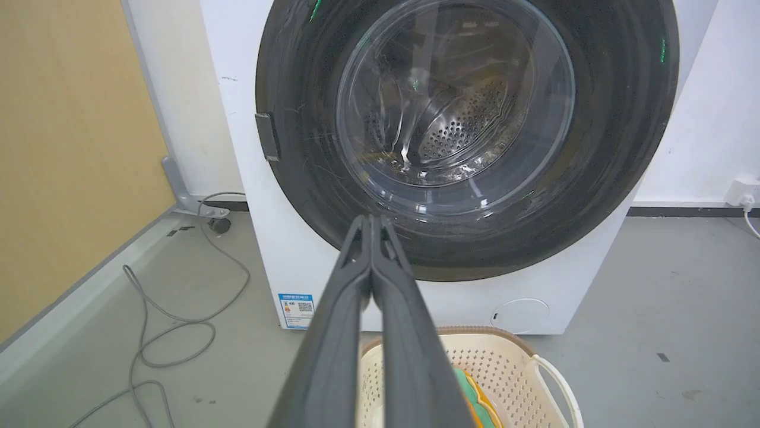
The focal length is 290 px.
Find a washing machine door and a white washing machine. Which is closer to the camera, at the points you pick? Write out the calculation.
Washing machine door: at (605, 149), depth ≈ 34.7 cm
White washing machine: at (266, 246), depth ≈ 51.5 cm
Comparison: 34.7 < 51.5
Closer: washing machine door
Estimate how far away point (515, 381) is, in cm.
47.3
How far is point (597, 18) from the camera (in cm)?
28.2
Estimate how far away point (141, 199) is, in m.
0.882
